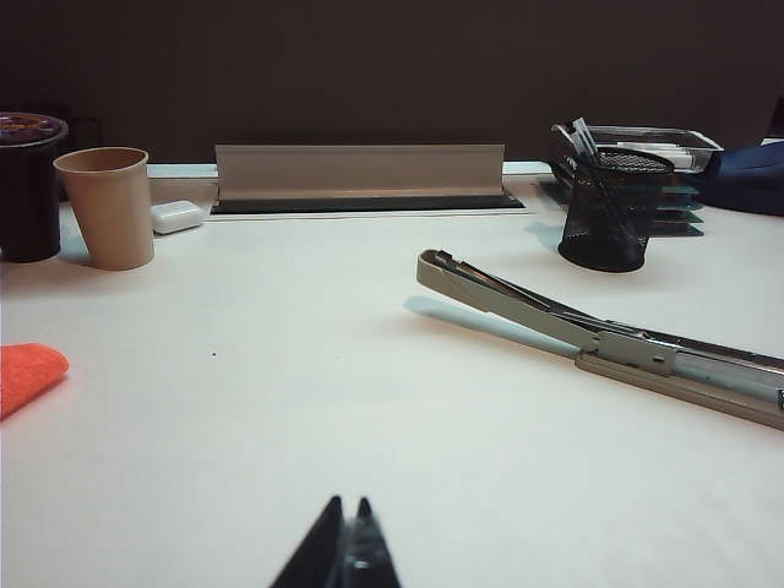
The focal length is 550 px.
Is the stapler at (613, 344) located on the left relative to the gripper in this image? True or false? False.
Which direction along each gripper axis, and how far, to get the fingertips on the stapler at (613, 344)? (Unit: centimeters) The hand-frame displacement from the fingertips to the stapler at (613, 344) is 15.2 centimeters to the right, 13.6 centimeters down and 25.6 centimeters forward.
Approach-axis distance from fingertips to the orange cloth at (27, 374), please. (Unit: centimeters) Roughly 20.6 centimeters.
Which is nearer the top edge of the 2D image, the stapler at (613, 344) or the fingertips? The stapler at (613, 344) is closer to the top edge than the fingertips.
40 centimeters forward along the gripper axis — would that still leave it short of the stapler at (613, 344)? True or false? False.
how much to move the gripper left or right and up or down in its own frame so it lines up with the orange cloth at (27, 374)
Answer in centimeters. Move 22.0 centimeters to the left and 12.7 centimeters down.
